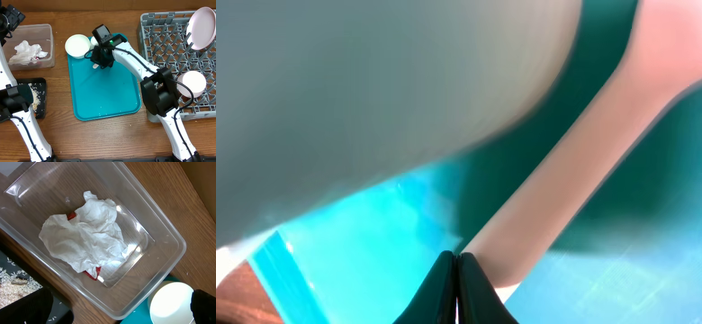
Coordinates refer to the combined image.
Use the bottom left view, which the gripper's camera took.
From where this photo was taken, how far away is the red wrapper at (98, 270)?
28.1 centimetres

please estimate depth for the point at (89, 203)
28.7 centimetres

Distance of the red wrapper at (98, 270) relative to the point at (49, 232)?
10.9 centimetres

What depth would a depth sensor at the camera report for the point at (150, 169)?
32.6 centimetres

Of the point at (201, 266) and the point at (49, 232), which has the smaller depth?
The point at (49, 232)

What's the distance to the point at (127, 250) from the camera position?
33.8 centimetres

